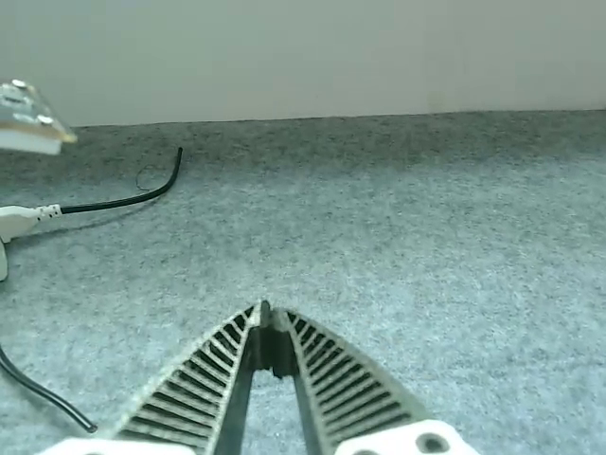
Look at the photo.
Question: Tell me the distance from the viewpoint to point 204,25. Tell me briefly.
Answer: Around 37.1 cm.

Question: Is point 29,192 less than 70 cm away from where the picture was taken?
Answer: yes

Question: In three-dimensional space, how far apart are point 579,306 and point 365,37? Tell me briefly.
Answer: Straight line: 28.6 cm.

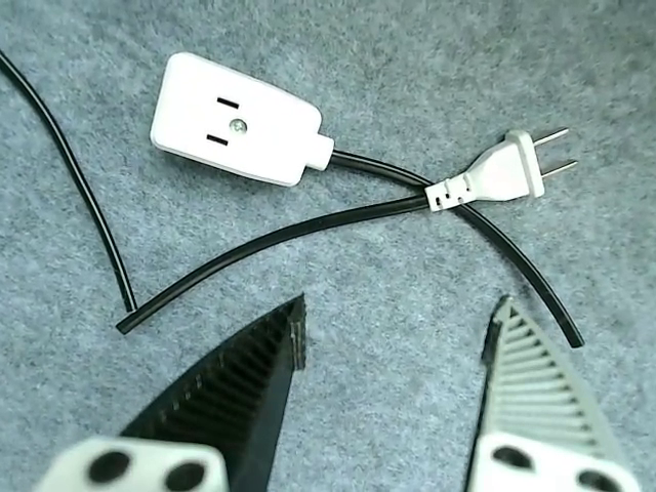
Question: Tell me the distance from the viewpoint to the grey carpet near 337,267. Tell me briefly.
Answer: Around 18.3 cm.

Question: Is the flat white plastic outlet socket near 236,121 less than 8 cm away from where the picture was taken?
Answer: no

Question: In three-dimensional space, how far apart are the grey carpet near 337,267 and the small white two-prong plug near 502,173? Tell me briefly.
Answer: Straight line: 6.9 cm.

